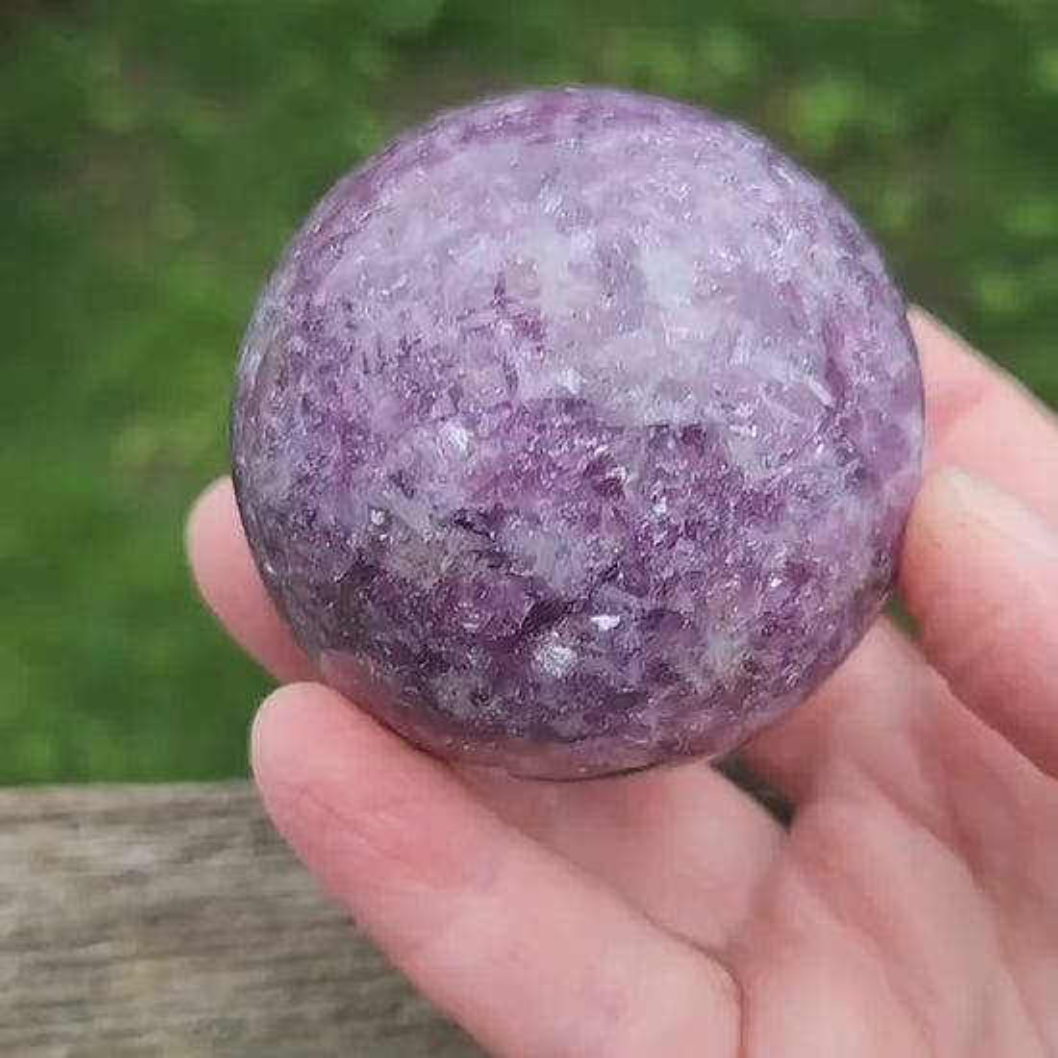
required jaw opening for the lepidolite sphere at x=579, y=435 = 6.2 centimeters
